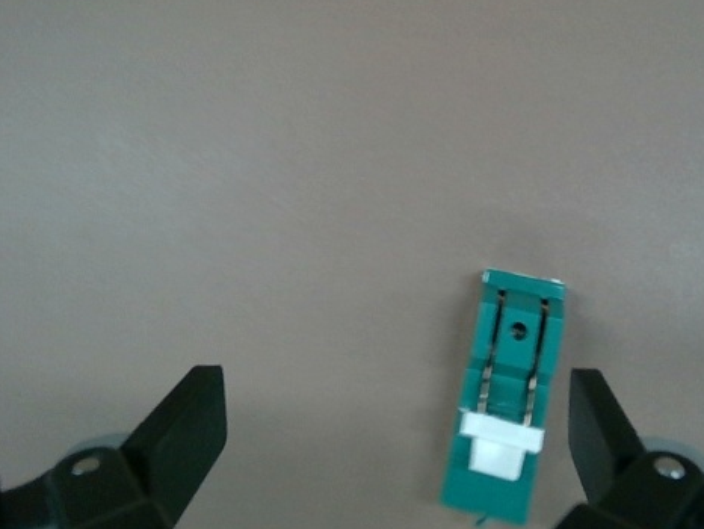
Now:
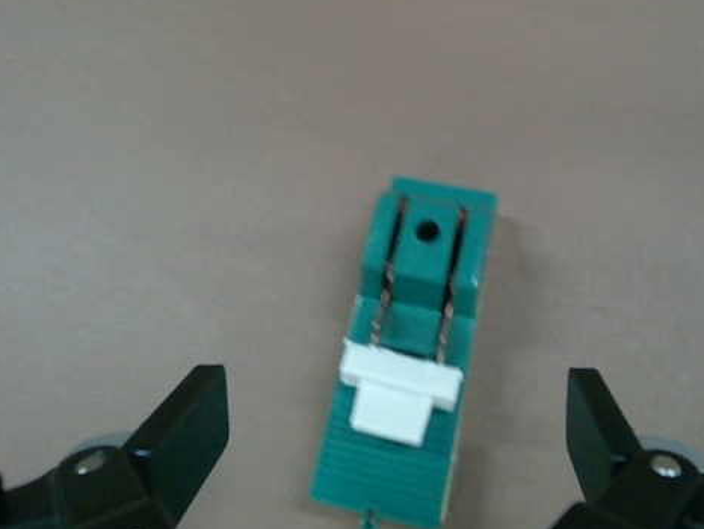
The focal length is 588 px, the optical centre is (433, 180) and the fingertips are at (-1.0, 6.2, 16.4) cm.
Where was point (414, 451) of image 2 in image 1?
[511, 482]
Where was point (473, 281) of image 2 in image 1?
[552, 369]
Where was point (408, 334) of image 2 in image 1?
[504, 397]
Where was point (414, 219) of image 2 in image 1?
[509, 322]
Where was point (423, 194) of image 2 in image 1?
[512, 285]
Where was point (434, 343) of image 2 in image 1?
[522, 403]
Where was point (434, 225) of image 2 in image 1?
[523, 326]
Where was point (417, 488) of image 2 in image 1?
[512, 501]
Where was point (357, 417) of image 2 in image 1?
[475, 463]
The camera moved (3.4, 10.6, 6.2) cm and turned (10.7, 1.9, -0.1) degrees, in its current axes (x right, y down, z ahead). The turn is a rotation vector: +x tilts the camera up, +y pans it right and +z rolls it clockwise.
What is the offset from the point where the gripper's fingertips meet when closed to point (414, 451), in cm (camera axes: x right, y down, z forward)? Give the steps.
In image 1: (511, 482)
Lens distortion: small
Corrected for the turn = (511, 482) rotated by (-10.7, -1.9, 0.1) degrees = (499, 636)
Disparity in y = 636 - 451 = 185 px
Pixels from centre = 636 - 180 = 456 px
Depth = (focal length * move down - pixels from centre * move ahead) / disparity = (588 * 10.6 - 456 * 6.2) / 185 = (6232.8 - 2827.2) / 185 = 3405.6 / 185 = 18.4 cm
Right of the camera = (x - centre x) * depth / focal length = (414 - 433) * 18.4 / 588 = -0.6 cm
Down from the camera = (y - centre y) * depth / focal length = (451 - 180) * 18.4 / 588 = 8.5 cm
Offset = (right, down, depth) - fingertips = (-0.6, 8.5, 18.4) - (-1.0, 6.2, 16.4) = (0.4, 2.3, 2.0) cm
Between the fingers? no
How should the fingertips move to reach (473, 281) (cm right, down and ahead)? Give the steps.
In image 1: (552, 369)
Lens distortion: small
Corrected for the turn = (552, 369) rotated by (-10.7, -1.9, 0.1) degrees = (540, 498)
Disparity in y = 498 - 281 = 217 px
Pixels from centre = 498 - 180 = 318 px
Depth = (focal length * move down - pixels from centre * move ahead) / disparity = (588 * 10.6 - 318 * 6.2) / 217 = (6232.8 - 1971.6) / 217 = 4261.2 / 217 = 19.6 cm
Right of the camera = (x - centre x) * depth / focal length = (473 - 433) * 19.6 / 588 = 1.3 cm
Down from the camera = (y - centre y) * depth / focal length = (281 - 180) * 19.6 / 588 = 3.4 cm
Offset = (right, down, depth) - fingertips = (1.3, 3.4, 19.6) - (-1.0, 6.2, 16.4) = (2.3, -2.8, 3.2) cm
Between the fingers? no
